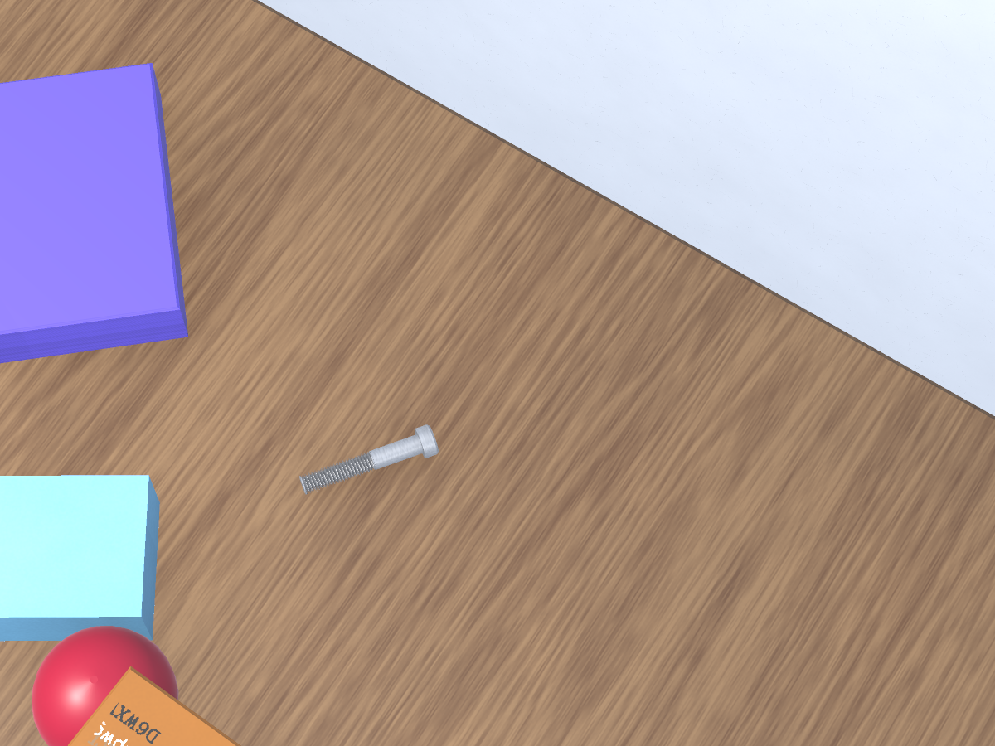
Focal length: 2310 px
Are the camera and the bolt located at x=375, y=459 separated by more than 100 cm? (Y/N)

N

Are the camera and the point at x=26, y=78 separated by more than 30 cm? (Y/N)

Y

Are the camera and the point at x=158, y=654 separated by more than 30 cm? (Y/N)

Y

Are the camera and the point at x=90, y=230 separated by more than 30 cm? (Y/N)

Y

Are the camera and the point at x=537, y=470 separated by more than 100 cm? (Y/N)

N

